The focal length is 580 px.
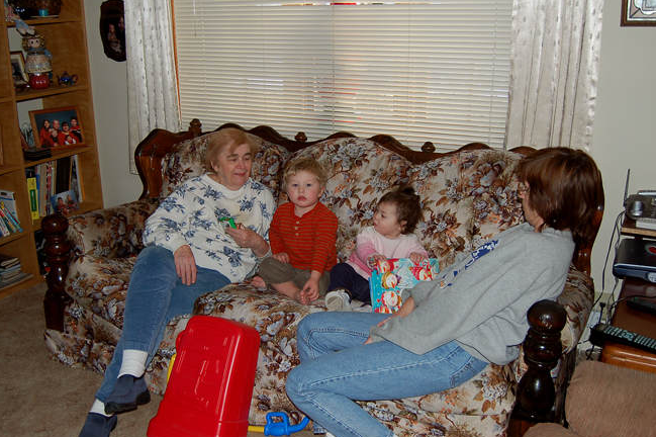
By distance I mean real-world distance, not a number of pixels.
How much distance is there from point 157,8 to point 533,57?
2077mm

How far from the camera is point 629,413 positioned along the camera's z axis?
144 centimetres

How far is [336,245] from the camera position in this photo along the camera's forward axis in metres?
2.60

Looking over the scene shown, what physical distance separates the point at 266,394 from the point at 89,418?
0.63 m

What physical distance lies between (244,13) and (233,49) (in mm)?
208

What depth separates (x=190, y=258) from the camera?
235 cm

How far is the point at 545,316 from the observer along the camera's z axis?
62.8 inches

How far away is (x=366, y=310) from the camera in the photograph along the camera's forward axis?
2.24 m

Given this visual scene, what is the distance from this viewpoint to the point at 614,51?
2.51 m

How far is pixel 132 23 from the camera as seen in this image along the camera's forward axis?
11.0 ft

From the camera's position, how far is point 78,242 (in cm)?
252

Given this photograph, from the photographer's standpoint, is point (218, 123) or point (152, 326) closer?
point (152, 326)

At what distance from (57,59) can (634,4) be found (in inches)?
129

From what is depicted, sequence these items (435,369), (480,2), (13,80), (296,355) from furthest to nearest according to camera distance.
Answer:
(13,80) > (480,2) > (296,355) > (435,369)

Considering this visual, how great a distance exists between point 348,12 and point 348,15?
0.02m

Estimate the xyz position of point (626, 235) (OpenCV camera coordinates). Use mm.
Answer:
(1304, 72, 2547)

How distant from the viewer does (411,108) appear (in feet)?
9.73

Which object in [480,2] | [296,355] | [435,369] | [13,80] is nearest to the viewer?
[435,369]

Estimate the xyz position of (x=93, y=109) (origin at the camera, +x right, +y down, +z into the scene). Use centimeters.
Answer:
(-153, -71, 374)

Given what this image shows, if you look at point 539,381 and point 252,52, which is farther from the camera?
point 252,52

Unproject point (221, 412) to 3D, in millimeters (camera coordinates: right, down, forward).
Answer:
(-348, 633, 1893)

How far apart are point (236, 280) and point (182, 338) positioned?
1.71 ft

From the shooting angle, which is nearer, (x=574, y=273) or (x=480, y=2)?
(x=574, y=273)
